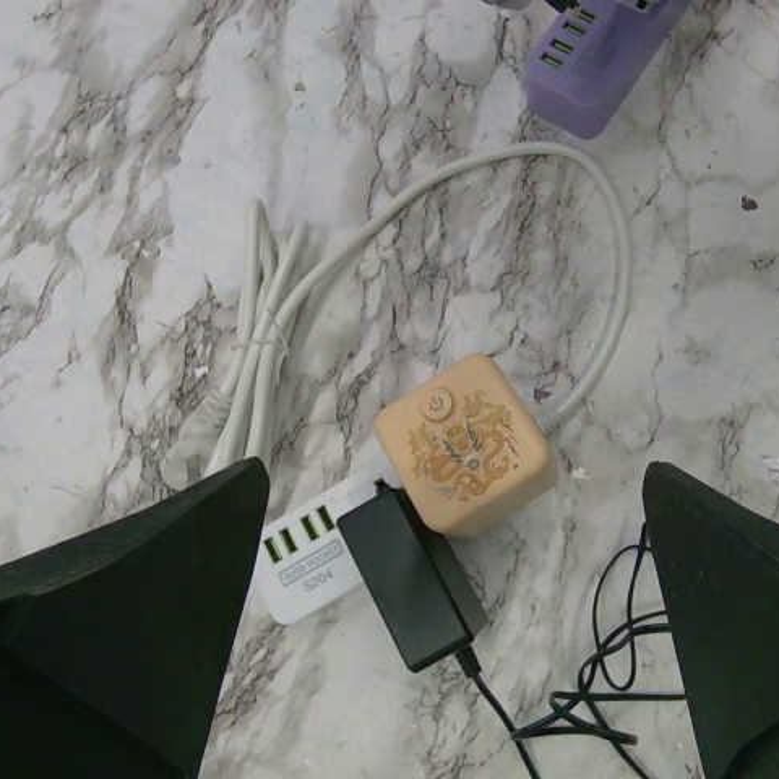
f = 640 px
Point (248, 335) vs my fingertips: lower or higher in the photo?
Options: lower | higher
higher
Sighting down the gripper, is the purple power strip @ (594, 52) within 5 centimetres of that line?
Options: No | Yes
No
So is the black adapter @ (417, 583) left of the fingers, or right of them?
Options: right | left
left
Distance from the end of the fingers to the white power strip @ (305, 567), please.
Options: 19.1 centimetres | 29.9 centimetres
19.1 centimetres
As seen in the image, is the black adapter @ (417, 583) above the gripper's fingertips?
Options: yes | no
no
